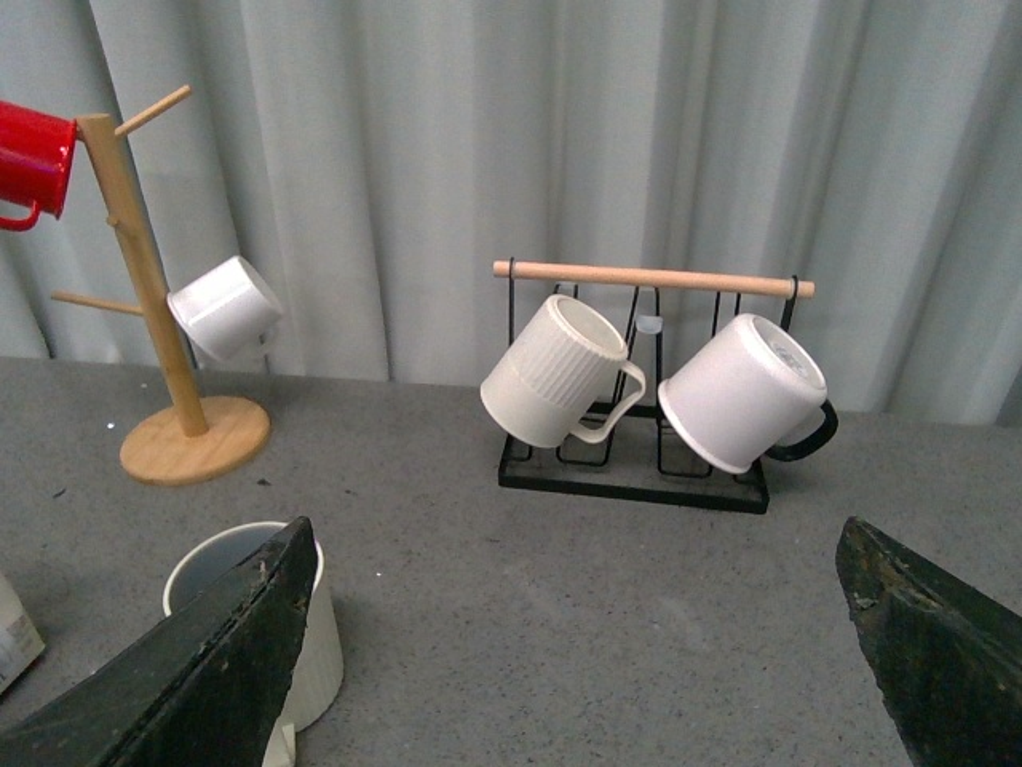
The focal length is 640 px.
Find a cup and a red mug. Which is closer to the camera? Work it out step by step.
Cup: at (569, 352), depth ≈ 45.5 cm
Red mug: at (37, 143), depth ≈ 41.3 cm
Comparison: 41.3 < 45.5
Answer: red mug
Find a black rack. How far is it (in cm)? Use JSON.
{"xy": [644, 462], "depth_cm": 56.6}
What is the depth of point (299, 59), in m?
0.516
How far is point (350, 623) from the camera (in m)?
0.422
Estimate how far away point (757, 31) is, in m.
0.513
